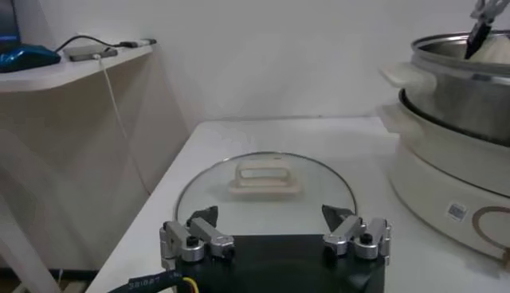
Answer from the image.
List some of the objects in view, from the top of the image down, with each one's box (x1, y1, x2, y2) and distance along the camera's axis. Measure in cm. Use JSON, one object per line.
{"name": "stainless steel steamer pot", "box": [381, 33, 510, 146], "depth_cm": 28.1}
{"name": "blue computer mouse", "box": [0, 45, 61, 72], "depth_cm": 42.0}
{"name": "white electric cooker", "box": [379, 101, 510, 268], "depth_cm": 30.1}
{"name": "glass pot lid", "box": [175, 152, 357, 235], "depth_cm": 43.7}

